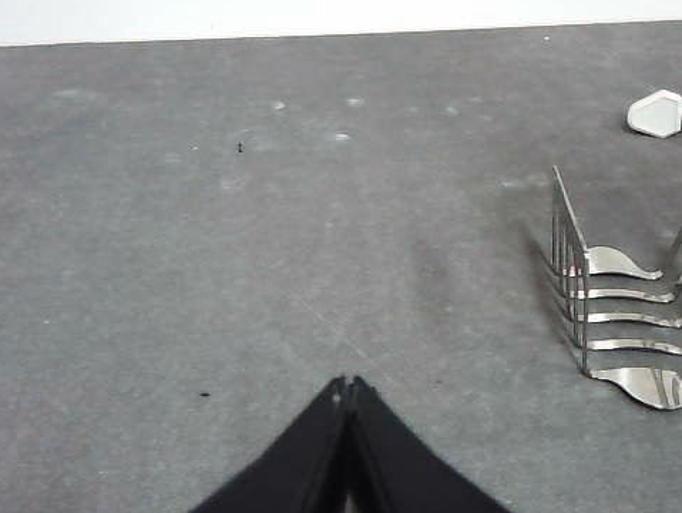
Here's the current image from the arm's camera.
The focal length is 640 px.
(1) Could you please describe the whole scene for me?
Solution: A mostly empty grey surface with a few pale marks and dark specks fills the view, with a white strip along the top. On the right is a shiny metal object with upright prongs and curved strips, partly cut off by the edge, and a small white angular object lies above it. The dark tips of a gripper reach in from the bottom.
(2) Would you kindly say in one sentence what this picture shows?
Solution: The picture shows a grey surface with a pronged metal object and a small white object on the right, and a dark gripper at the bottom.
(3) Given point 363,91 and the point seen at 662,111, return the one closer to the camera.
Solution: the point seen at 662,111
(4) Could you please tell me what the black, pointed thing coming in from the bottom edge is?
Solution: The gripper's fingers
